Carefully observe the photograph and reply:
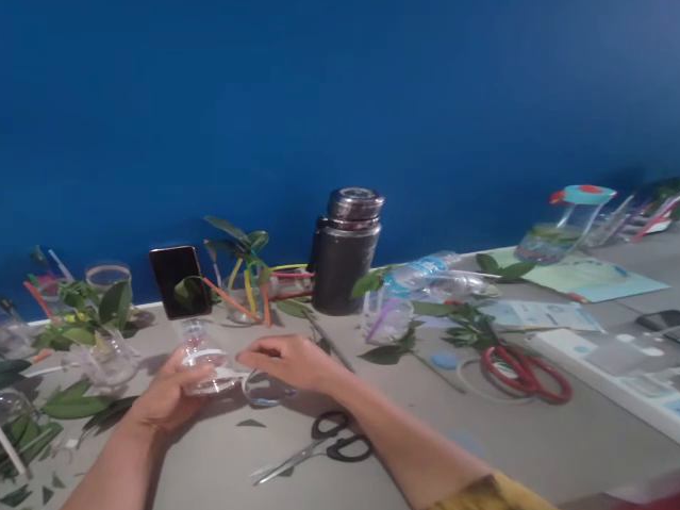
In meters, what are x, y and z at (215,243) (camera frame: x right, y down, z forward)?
(-0.184, -0.026, 0.486)

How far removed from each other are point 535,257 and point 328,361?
634mm

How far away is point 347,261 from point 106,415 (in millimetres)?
434

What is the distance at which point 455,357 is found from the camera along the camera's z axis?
0.532m

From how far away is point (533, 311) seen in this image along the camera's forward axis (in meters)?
0.681

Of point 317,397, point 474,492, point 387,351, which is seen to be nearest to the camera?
point 474,492

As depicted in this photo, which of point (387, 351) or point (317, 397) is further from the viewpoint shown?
point (387, 351)

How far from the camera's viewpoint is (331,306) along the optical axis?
1.939 feet

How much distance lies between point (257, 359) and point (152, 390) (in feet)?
0.410

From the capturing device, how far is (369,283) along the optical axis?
0.501 meters

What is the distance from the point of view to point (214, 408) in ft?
1.212

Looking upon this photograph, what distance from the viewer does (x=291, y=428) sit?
0.369m

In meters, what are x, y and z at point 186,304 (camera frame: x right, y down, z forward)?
(-0.241, 0.102, 0.492)

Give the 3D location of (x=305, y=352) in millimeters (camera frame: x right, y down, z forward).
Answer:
(-36, 145, 367)

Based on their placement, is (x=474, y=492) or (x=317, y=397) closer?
(x=474, y=492)

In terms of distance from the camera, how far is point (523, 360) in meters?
0.540

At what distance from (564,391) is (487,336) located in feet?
0.393

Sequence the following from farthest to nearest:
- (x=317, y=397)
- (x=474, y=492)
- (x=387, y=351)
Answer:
(x=387, y=351), (x=317, y=397), (x=474, y=492)

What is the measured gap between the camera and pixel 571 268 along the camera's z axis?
838 mm

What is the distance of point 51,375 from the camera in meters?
0.369

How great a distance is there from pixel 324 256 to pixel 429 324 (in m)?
0.233

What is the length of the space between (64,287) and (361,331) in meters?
0.441

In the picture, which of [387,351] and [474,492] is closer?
[474,492]
